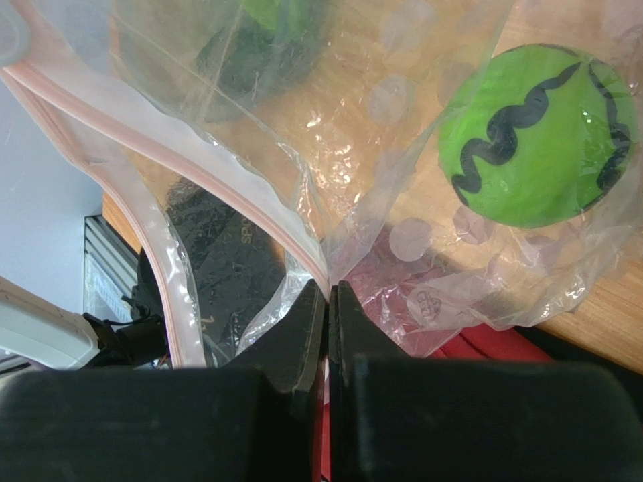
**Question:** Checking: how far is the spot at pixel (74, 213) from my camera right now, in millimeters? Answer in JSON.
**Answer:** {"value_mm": 804}

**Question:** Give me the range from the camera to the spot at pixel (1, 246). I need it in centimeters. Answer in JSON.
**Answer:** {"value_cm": 74.8}

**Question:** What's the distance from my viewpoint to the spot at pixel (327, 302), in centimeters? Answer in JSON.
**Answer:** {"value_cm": 12.4}

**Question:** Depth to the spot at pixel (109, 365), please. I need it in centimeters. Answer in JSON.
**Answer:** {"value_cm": 57.5}

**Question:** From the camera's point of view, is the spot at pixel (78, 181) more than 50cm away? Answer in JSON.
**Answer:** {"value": true}

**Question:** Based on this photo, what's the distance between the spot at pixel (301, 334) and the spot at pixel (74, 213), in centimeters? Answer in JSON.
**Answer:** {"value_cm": 84.5}

